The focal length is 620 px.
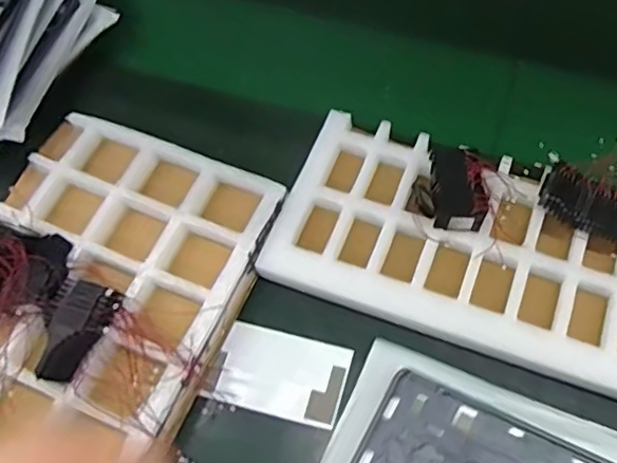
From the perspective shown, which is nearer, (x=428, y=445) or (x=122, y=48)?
(x=428, y=445)

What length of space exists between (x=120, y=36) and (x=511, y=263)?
42.8 centimetres

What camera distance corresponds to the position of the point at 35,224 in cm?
49.3

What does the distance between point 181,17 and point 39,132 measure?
7.36 inches

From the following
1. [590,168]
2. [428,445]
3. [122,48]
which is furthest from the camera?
[122,48]

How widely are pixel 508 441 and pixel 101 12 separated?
0.52m

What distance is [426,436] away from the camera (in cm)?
39.4

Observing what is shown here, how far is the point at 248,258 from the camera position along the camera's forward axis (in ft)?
1.52

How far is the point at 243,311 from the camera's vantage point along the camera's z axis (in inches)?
18.67

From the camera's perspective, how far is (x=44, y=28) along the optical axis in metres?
0.57

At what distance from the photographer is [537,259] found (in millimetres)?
444

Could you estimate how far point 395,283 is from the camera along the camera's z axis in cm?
44.9

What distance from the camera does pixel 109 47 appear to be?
0.60 m

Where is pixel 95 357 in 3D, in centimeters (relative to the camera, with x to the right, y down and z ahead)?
(-14.1, 8.4, 43.8)

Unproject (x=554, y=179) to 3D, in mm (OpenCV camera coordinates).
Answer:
(188, -40, 453)

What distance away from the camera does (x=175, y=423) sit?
435 millimetres

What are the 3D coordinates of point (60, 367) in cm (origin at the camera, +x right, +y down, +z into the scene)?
(-16.2, 8.9, 43.4)

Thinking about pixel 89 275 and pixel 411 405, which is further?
pixel 89 275

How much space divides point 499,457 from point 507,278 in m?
0.13

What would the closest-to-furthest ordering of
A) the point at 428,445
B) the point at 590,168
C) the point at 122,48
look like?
the point at 428,445, the point at 590,168, the point at 122,48

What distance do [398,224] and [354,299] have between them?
0.07m

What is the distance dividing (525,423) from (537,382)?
5.6 cm
